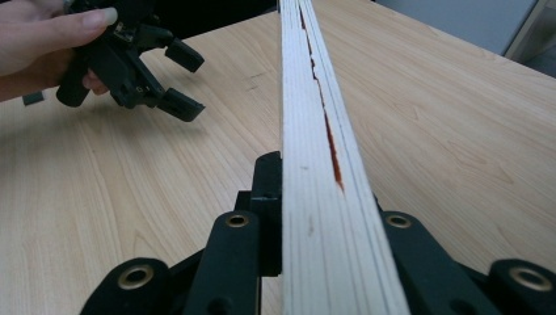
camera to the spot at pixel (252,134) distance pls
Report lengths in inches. 11
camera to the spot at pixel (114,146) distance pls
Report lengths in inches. 11
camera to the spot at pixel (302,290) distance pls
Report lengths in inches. 2
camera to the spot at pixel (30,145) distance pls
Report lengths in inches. 11
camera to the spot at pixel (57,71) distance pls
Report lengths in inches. 11
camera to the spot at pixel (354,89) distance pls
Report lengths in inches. 13
